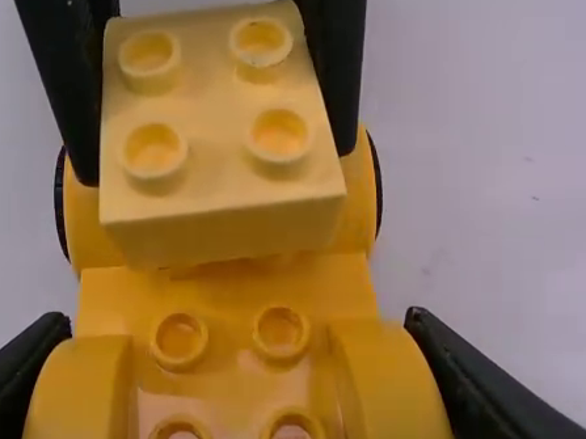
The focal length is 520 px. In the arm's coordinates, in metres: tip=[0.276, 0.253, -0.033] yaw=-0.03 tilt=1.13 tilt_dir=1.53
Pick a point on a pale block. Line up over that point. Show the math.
Pale block: pixel (218, 126)
Where the gripper would land: (234, 339)
Offset right in the image ~ -0.003 m
Offset up in the image ~ 0.017 m
Image right, in the arm's axes = (cos(yaw), sin(yaw)) = (cos(-0.03), sin(-0.03)) = (1.000, -0.030)
Image up, in the arm's axes = (-sin(yaw), cos(yaw)) = (0.030, 1.000)
Move = offset right * image right + offset up * image up = -0.003 * (1.000, -0.030) + 0.017 * (0.030, 1.000) = (-0.002, 0.017) m
Target = tip + move = (0.276, 0.253) + (-0.002, 0.017) = (0.274, 0.270) m
Length of the move = sqrt((-0.002)**2 + 0.017**2) = 0.017 m
Lined up before the move (within 0.02 m)? 0.017 < 0.02, so yes
